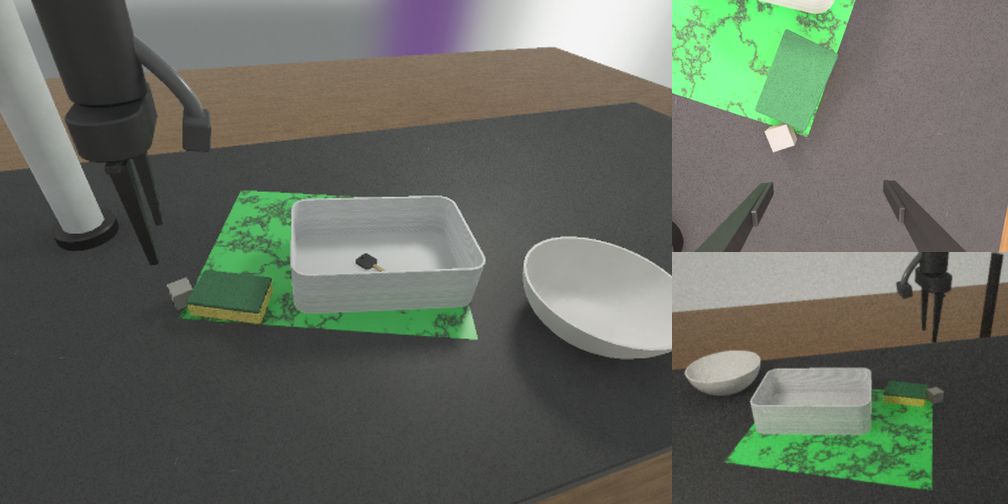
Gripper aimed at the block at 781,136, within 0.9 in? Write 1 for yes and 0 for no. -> 0
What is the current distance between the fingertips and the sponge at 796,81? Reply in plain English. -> Something like 5.2 in.
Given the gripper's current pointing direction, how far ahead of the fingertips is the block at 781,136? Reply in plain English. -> Something like 4.4 in.
